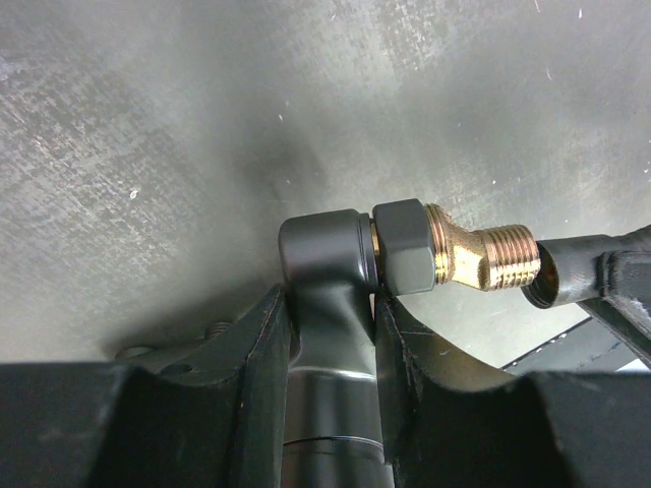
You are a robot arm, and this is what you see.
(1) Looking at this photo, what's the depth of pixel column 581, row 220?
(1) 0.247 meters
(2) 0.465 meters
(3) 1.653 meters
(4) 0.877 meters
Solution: (1)
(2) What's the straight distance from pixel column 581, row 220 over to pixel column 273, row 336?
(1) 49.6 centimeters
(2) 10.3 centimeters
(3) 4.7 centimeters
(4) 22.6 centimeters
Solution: (4)
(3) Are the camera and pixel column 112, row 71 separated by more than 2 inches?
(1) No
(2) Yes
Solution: (2)
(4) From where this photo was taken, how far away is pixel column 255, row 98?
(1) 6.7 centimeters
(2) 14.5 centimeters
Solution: (2)
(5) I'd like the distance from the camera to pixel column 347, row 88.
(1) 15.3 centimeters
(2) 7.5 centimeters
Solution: (1)
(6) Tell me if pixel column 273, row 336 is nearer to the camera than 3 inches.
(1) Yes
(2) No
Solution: (2)
